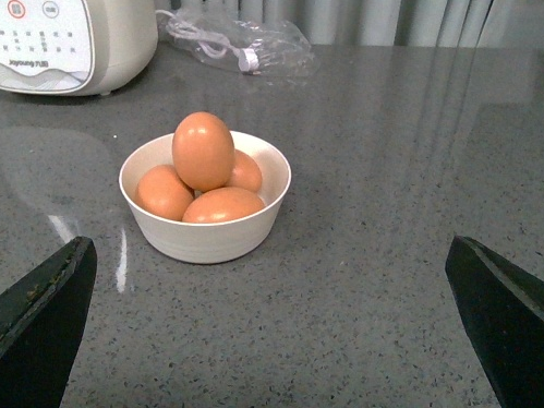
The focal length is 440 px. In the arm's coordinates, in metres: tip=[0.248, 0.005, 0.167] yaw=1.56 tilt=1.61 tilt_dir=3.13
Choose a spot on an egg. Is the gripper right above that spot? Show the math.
Egg: at (203, 150)
Going straight down, the gripper lands: below the image
Offset right in the image: about -0.026 m
Offset up in the image: about 0.176 m
Image right, in the arm's axes = (cos(yaw), sin(yaw)) = (cos(1.56), sin(1.56)) = (0.011, 1.000)
Image up, in the arm's axes = (-sin(yaw), cos(yaw)) = (-1.000, 0.011)
Move = offset right * image right + offset up * image up = -0.026 * (0.011, 1.000) + 0.176 * (-1.000, 0.011) = (-0.176, -0.024) m
Goal = tip + move = (0.248, 0.005) + (-0.176, -0.024) = (0.072, -0.019) m
Distance to move = sqrt((-0.176)^2 + (-0.024)^2) = 0.178 m
Lined up (within 0.02 m)? 0.178 >= 0.02, so no
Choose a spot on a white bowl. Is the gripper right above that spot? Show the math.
White bowl: at (206, 242)
Going straight down, the gripper lands: below the image
Offset right in the image: about -0.023 m
Offset up in the image: about 0.136 m
Image right, in the arm's axes = (cos(yaw), sin(yaw)) = (cos(1.56), sin(1.56)) = (0.011, 1.000)
Image up, in the arm's axes = (-sin(yaw), cos(yaw)) = (-1.000, 0.011)
Move = offset right * image right + offset up * image up = -0.023 * (0.011, 1.000) + 0.136 * (-1.000, 0.011) = (-0.136, -0.022) m
Goal = tip + move = (0.248, 0.005) + (-0.136, -0.022) = (0.112, -0.017) m
Distance to move = sqrt((-0.136)^2 + (-0.022)^2) = 0.138 m
Lined up (within 0.02 m)? 0.138 >= 0.02, so no
